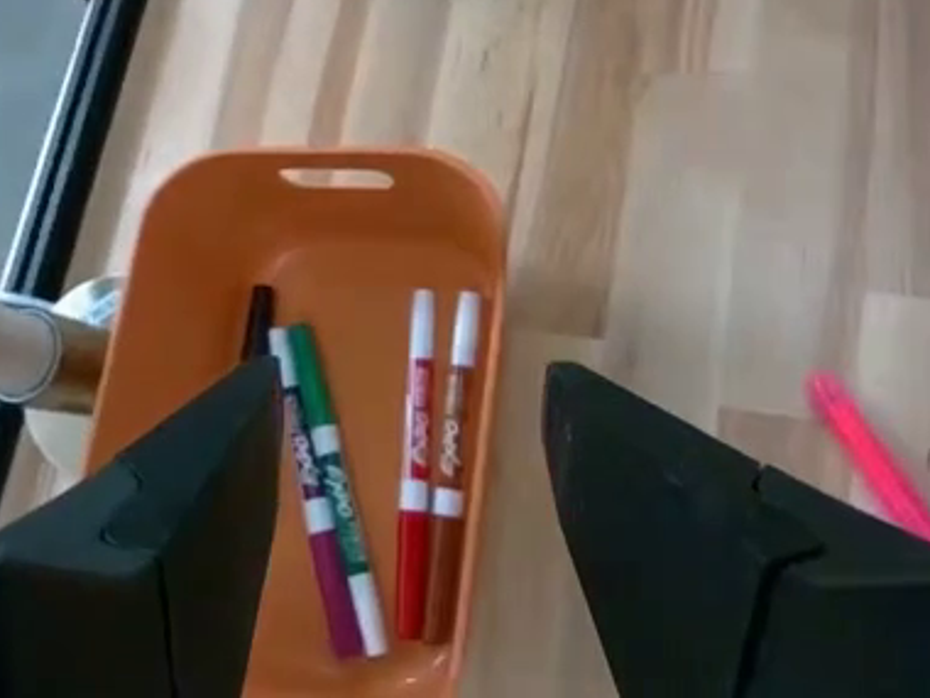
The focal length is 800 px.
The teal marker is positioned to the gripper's left.
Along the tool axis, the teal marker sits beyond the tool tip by nine inches.
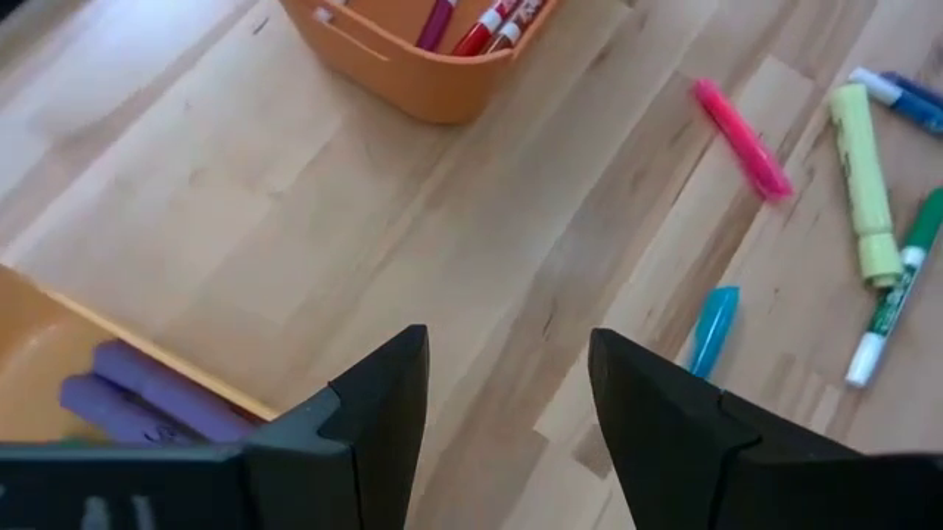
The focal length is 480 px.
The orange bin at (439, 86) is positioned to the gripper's left.
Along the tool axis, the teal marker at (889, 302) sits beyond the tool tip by six inches.
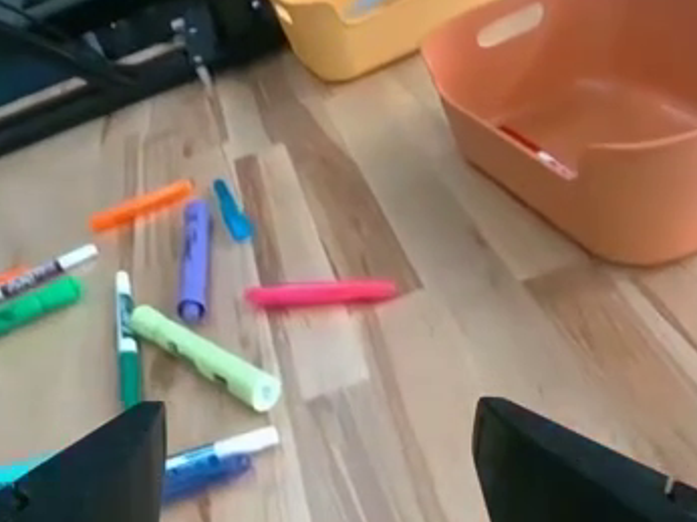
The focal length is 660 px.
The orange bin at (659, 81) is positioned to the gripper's right.
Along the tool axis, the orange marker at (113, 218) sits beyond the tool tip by seventeen inches.
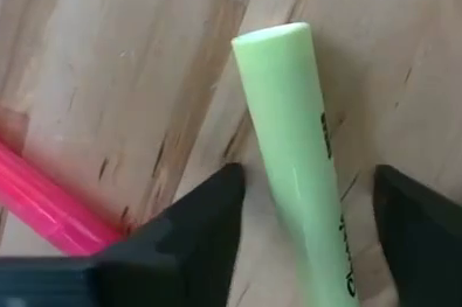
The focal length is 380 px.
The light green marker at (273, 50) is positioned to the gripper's left.
